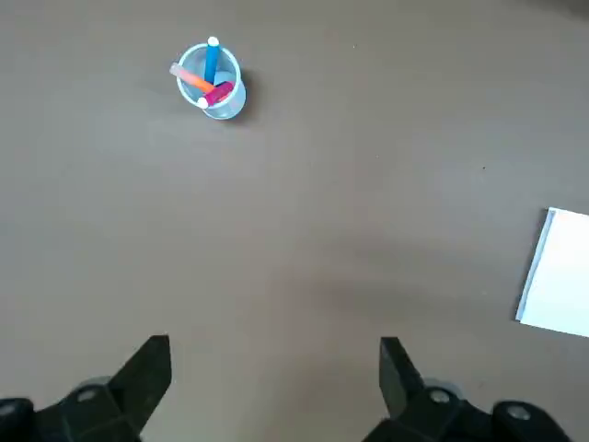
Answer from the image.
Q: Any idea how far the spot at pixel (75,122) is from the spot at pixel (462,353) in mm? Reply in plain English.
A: Straight-line distance, the spot at pixel (75,122) to the spot at pixel (462,353): 807 mm.
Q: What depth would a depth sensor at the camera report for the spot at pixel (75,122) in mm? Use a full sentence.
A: The distance from the camera to the spot at pixel (75,122) is 611 mm.
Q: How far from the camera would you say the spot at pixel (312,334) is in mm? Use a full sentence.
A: From the lens, the spot at pixel (312,334) is about 656 mm away.
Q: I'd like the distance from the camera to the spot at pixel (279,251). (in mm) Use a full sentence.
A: The camera sees the spot at pixel (279,251) at a depth of 638 mm.
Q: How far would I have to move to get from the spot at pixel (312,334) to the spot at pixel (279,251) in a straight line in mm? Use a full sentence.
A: Measured in 3D, the distance from the spot at pixel (312,334) to the spot at pixel (279,251) is 166 mm.
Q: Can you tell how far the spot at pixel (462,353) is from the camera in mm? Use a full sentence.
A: Looking through the camera, the spot at pixel (462,353) is about 659 mm away.
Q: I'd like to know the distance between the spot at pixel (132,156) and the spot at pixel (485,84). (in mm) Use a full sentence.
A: The 3D distance between the spot at pixel (132,156) and the spot at pixel (485,84) comes to 618 mm.
